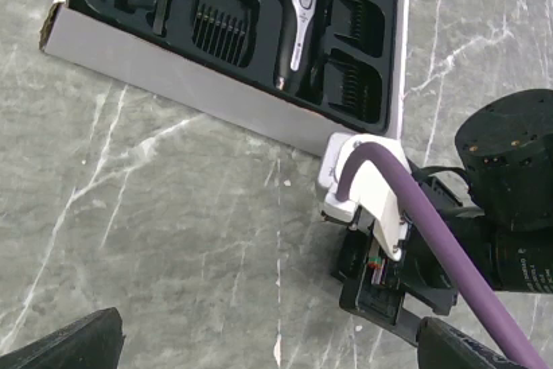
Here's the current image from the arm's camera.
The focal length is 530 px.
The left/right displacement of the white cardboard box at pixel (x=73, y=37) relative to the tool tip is thirteen centimetres to the left.
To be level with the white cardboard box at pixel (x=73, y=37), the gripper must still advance twenty-three centimetres.
